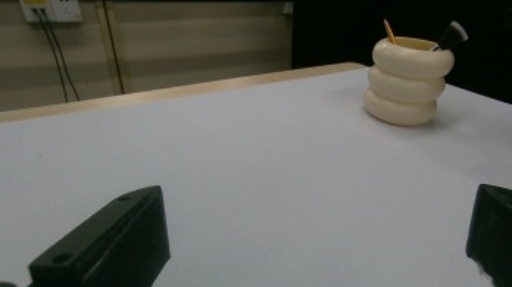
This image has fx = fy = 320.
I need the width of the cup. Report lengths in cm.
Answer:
9.6 cm
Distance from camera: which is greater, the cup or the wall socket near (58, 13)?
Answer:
the wall socket
